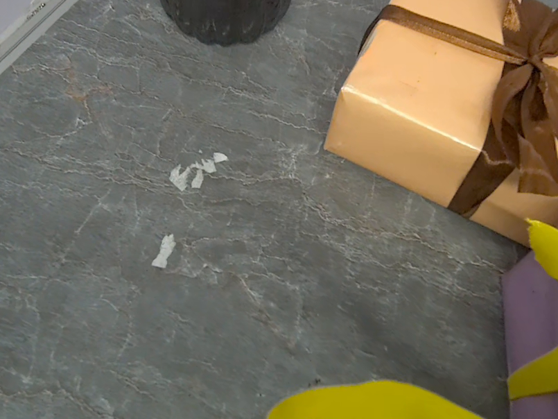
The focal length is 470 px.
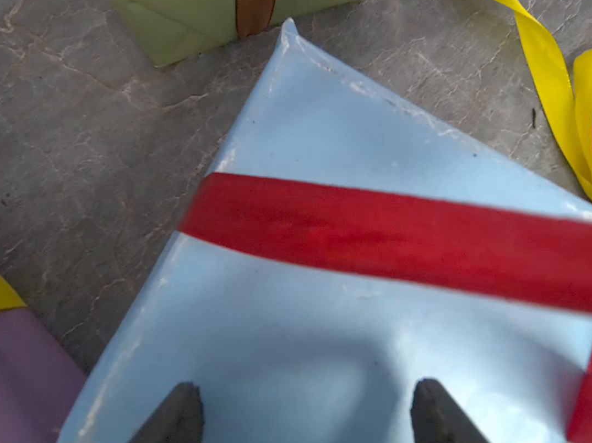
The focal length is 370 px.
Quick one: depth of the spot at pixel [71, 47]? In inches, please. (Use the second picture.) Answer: It's 7.3 inches away.
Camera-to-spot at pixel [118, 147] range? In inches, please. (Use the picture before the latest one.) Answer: About 11.7 inches.
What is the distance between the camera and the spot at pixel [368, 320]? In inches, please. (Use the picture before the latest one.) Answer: Maybe 10.6 inches.
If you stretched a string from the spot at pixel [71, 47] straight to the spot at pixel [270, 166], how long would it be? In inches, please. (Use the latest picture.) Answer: Estimated: 5.9 inches.
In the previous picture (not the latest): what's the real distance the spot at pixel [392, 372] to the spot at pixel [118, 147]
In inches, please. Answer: Estimated: 8.2 inches.
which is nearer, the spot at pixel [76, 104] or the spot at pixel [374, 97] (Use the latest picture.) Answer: The spot at pixel [374, 97] is nearer.
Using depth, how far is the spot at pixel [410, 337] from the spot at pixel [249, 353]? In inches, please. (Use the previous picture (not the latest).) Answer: ~3.5 inches
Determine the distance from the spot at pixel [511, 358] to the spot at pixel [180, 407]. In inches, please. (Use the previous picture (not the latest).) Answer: Roughly 7.0 inches in a straight line.
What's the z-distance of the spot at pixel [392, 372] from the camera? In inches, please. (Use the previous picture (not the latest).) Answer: It's 10.2 inches away.
